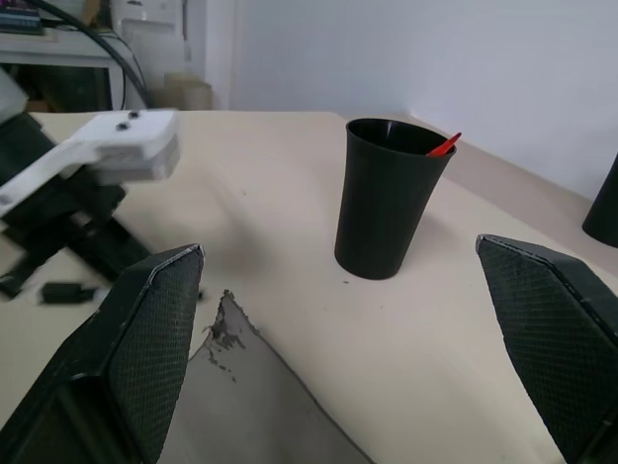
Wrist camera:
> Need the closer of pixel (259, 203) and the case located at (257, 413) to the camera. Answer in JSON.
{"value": "case located at (257, 413)"}
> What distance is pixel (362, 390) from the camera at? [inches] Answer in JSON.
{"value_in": 9.2}
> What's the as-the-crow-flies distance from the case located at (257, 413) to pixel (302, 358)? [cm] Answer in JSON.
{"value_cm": 4.8}
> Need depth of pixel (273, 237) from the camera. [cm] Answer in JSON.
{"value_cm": 36.0}
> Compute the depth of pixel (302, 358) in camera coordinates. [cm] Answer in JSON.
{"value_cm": 24.7}
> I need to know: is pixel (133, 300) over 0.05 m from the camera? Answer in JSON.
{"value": true}
